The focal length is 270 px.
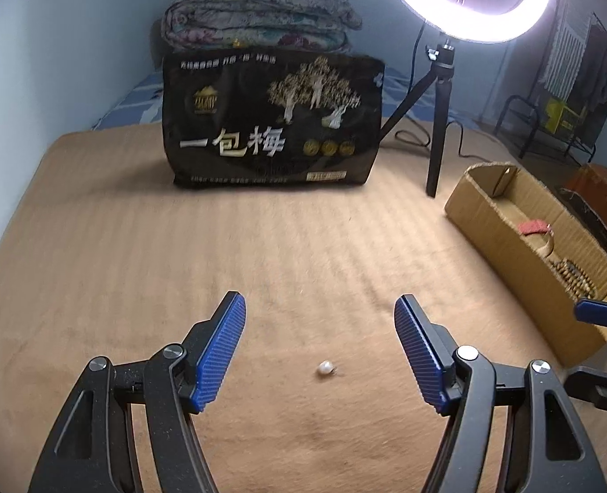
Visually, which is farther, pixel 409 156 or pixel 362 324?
pixel 409 156

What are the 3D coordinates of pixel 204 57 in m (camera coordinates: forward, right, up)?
(0.210, -0.101, 0.182)

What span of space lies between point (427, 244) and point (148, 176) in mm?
338

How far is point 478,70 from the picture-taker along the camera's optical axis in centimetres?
140.0

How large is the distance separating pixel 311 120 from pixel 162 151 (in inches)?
8.61

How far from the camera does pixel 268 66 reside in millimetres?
228

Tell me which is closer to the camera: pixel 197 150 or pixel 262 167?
pixel 197 150

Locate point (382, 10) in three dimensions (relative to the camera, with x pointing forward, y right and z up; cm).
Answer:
(107.5, 43.3, 132.8)

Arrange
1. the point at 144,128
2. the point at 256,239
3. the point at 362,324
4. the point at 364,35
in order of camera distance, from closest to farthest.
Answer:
the point at 362,324 < the point at 256,239 < the point at 144,128 < the point at 364,35

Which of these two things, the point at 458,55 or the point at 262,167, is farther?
the point at 458,55

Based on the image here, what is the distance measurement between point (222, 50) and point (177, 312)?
24.2 centimetres

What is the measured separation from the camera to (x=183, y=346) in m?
0.08

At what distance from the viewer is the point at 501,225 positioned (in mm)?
222

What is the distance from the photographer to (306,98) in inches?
10.01

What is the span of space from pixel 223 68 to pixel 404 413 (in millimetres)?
335

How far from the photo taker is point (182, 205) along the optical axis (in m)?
0.27

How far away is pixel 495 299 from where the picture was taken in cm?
22.8

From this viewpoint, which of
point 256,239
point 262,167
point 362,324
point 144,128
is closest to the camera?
point 362,324

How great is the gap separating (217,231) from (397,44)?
1.70 m

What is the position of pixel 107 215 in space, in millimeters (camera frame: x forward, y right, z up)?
(247, -219, 30)

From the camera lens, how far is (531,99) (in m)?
1.32

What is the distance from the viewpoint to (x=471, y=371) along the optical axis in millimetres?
64

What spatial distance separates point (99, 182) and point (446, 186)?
0.48 m
